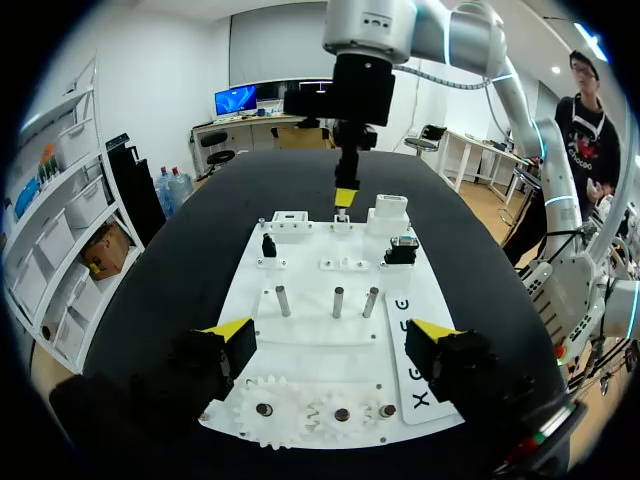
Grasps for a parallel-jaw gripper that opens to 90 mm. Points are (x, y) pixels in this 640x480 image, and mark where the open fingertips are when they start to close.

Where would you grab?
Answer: [[368, 251], [428, 267]]

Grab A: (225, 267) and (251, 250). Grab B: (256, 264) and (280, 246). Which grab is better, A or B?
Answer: B

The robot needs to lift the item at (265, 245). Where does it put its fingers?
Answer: [[264, 269], [277, 244]]

